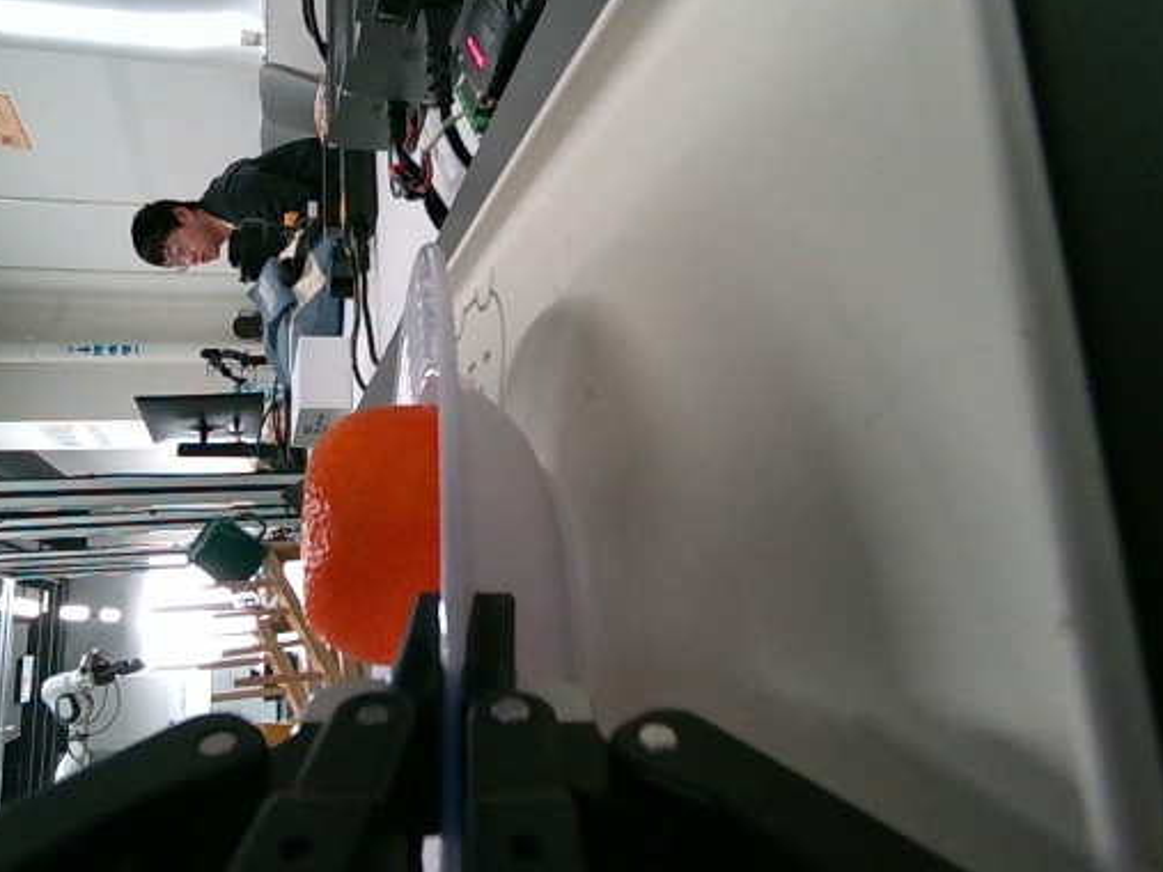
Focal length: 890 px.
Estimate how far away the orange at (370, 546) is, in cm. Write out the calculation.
Physical size ≈ 5.8 cm
Opposite edges: (370, 409), (370, 662)
Size in pixels = 662 − 409 = 253 px
Depth = focal length × physical size / size in pixels = 890 × 5.8 / 253 = 20.4 cm
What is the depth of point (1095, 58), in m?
0.10
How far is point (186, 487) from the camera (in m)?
1.33
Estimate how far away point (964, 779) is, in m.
0.11
